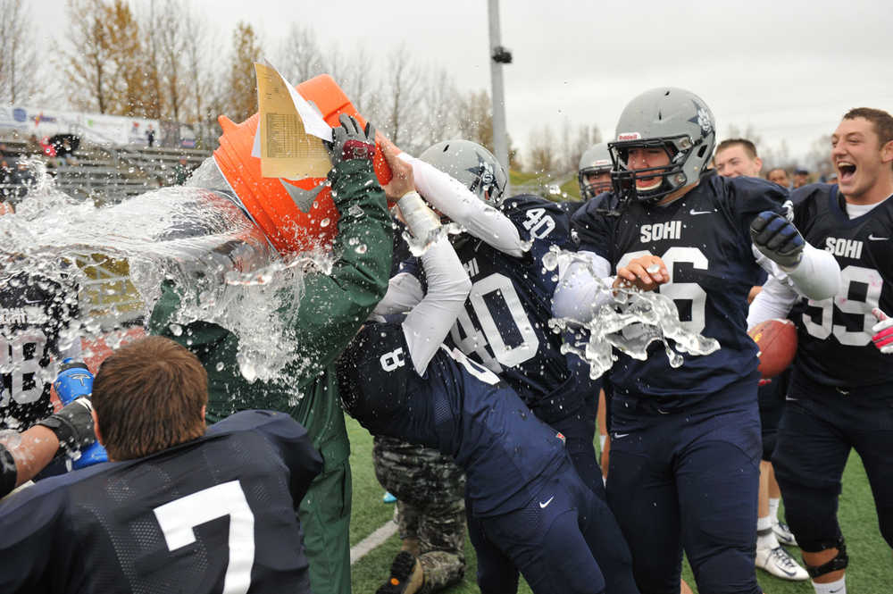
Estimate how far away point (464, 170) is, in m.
2.717
